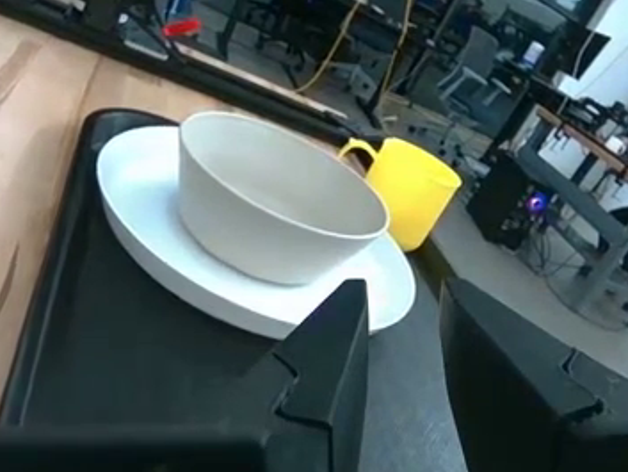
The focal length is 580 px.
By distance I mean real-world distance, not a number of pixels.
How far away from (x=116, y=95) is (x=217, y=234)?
0.913 ft

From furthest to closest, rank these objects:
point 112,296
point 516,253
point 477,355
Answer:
point 516,253
point 112,296
point 477,355

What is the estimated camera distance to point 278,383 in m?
0.068

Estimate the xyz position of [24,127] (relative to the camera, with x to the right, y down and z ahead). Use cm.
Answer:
(-22.3, -8.4, 46.3)

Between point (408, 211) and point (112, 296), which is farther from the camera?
point (408, 211)

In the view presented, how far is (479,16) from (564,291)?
2.341 metres

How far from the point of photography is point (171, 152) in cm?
48.9

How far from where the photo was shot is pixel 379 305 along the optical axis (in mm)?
431

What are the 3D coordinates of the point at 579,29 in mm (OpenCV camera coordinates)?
(1636, -1273, 3404)

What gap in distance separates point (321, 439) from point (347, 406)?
0.51 inches

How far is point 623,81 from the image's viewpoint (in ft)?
13.852

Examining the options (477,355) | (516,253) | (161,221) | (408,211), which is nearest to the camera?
(477,355)

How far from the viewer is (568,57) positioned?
135.58 inches

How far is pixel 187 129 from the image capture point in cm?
42.1

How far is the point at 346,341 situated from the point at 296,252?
309 millimetres

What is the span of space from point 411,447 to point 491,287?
101.19 inches

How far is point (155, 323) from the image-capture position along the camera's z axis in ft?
1.120

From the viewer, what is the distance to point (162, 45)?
0.719 meters

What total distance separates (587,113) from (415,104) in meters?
1.503

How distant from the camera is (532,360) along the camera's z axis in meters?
0.072

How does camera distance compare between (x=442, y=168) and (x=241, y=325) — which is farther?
(x=442, y=168)

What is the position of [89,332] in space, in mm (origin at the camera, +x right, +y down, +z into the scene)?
(-115, 49, 312)
